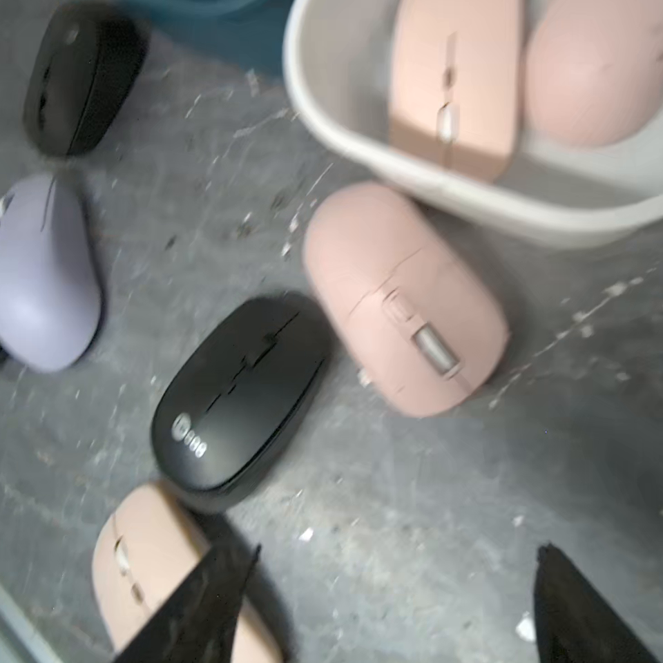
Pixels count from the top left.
Q1. how wide is the pink mouse at (413, 313), more than 30 mm?
A1. yes

Q2. the depth at the black mouse at (233, 402)?
A2. 202 mm

Q3. I want to know how far the pink mouse at (413, 313) is from the camera.
A3. 179 mm

Q4. Say how far the black mouse at (233, 402) is from the pink mouse at (413, 313).
A4. 88 mm

